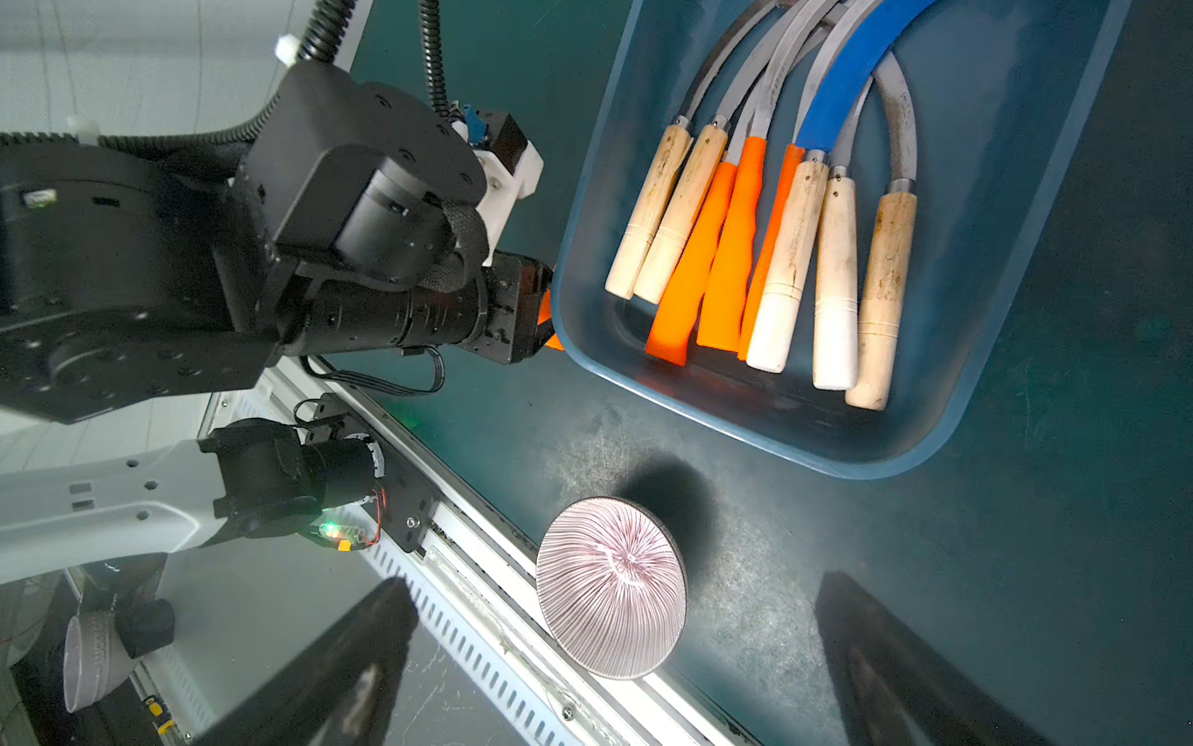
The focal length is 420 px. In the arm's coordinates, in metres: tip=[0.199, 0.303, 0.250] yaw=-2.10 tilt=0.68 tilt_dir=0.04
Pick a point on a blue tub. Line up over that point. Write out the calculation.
Blue tub: pixel (969, 227)
Where the gripper would land: (732, 470)
Error right in the image ≈ 0.145 m
Error up in the image ≈ 0.148 m
Image right, in the arm's axes = (cos(yaw), sin(yaw)) = (cos(-2.10), sin(-2.10)) = (-0.505, -0.863)
Image up, in the arm's axes = (-sin(yaw), cos(yaw)) = (0.863, -0.505)
Move = error right × image right + error up × image up = 0.145 × (-0.505, -0.863) + 0.148 × (0.863, -0.505) = (0.054, -0.200) m
Goal = tip + move = (0.199, 0.303) + (0.054, -0.200) = (0.253, 0.103) m
Length of the move = √(0.054² + (-0.200)²) = 0.207 m
Lined up before moving (within 0.02 m)? 0.207 ≥ 0.02, so no
